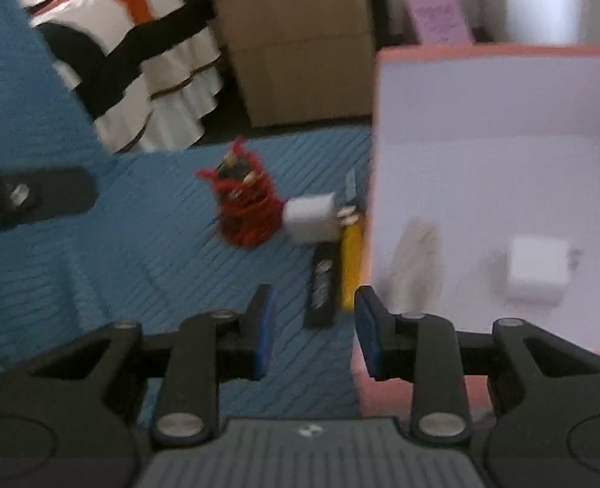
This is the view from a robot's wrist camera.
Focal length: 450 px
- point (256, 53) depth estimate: 1043 mm.
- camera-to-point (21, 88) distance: 440 mm.
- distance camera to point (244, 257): 441 mm.
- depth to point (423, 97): 450 mm.
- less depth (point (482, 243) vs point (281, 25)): Point (482, 243).
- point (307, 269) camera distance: 415 mm.
